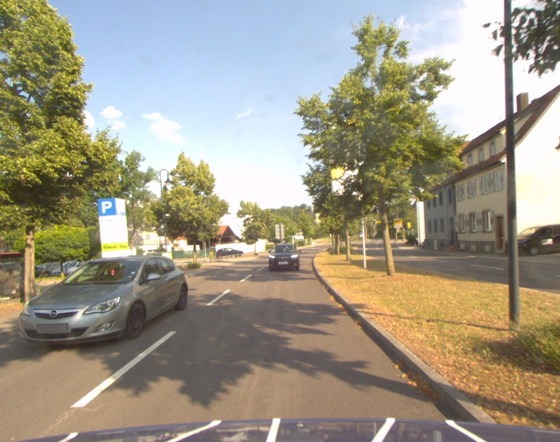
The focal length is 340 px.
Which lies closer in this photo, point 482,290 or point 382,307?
point 382,307

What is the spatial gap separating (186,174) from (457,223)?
26082 mm

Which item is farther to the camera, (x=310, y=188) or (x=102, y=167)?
(x=310, y=188)

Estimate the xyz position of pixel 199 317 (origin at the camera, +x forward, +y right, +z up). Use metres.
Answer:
(7.99, -1.97, -2.37)

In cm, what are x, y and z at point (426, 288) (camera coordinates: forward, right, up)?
(1016, 441, -208)

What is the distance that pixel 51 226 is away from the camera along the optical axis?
408 inches

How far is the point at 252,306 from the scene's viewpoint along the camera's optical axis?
9.29 m

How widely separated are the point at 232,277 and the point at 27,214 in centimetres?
1060

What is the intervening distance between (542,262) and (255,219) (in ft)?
110

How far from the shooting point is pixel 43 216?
9.77m

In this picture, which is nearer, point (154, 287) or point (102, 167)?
point (154, 287)

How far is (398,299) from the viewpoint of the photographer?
891 cm

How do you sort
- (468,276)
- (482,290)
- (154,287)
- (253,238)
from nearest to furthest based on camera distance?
(154,287) < (482,290) < (468,276) < (253,238)

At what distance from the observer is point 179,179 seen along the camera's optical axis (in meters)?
25.4

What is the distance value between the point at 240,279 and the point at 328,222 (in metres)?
17.7

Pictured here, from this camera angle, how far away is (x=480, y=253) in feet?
92.8

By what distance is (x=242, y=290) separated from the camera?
1283 centimetres

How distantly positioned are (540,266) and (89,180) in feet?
68.6

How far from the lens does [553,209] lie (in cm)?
2423

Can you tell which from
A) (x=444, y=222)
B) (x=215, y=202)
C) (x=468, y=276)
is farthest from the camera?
(x=444, y=222)

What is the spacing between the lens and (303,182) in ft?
84.0

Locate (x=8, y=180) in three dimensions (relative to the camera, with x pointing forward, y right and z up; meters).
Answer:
(8.52, -6.84, 1.01)

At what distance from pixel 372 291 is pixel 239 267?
55.1ft
